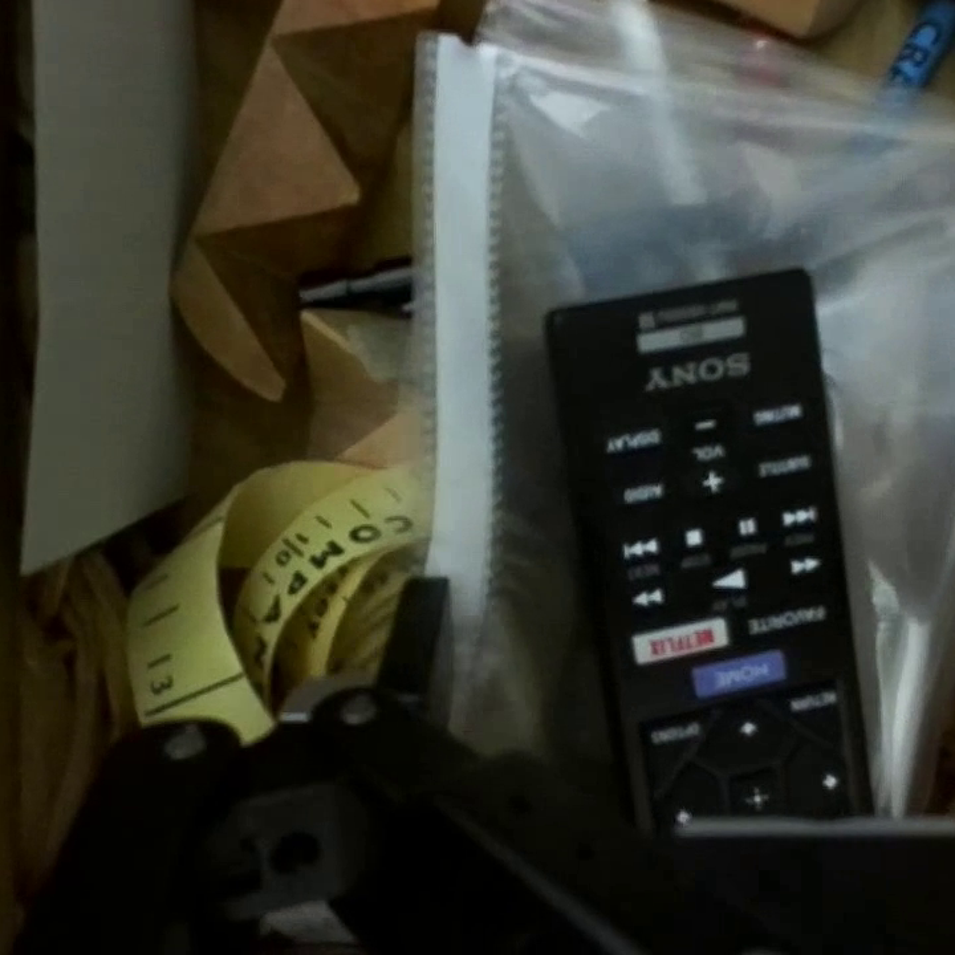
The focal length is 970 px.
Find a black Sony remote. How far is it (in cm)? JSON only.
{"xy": [723, 529], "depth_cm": 15.7}
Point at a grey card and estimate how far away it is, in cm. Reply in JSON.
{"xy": [108, 265], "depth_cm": 13.6}
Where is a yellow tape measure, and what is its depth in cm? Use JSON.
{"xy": [272, 596], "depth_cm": 14.8}
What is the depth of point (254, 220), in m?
0.163
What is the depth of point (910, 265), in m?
0.174
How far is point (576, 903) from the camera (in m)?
0.079
